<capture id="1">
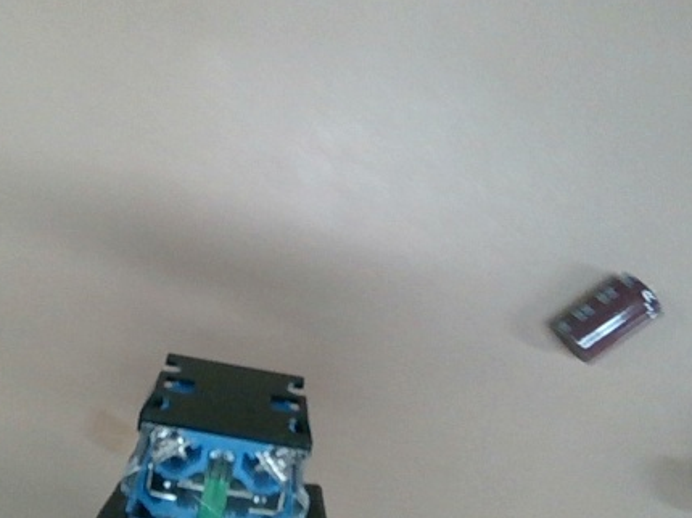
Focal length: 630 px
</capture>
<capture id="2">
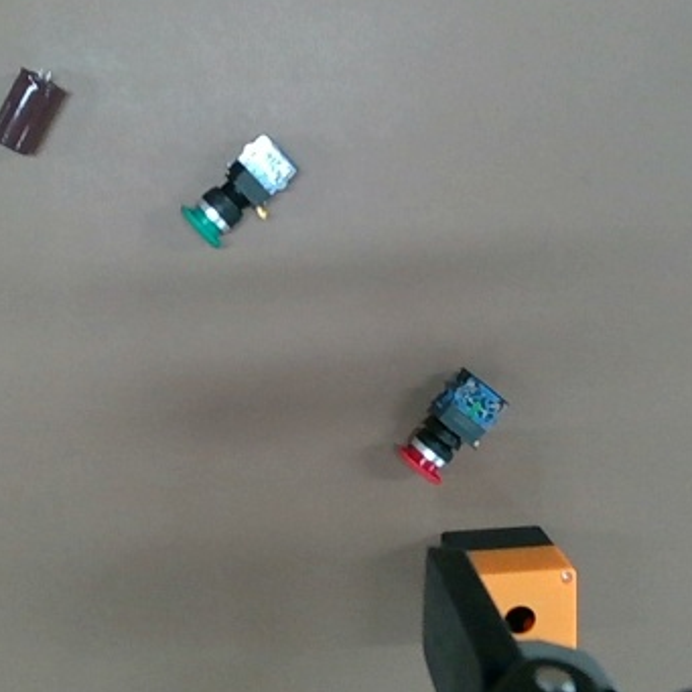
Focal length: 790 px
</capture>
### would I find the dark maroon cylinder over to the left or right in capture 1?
Right

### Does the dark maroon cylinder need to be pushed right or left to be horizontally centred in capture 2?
Right

